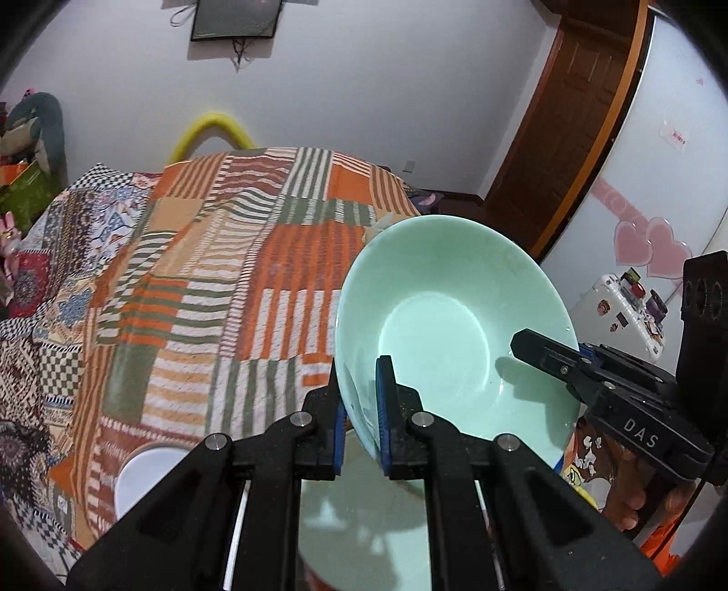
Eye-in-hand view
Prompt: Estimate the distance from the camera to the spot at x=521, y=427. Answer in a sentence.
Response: Its depth is about 5 in.

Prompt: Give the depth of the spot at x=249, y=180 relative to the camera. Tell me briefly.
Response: Around 23 in.

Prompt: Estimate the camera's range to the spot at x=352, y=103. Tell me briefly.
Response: 51 in from the camera.

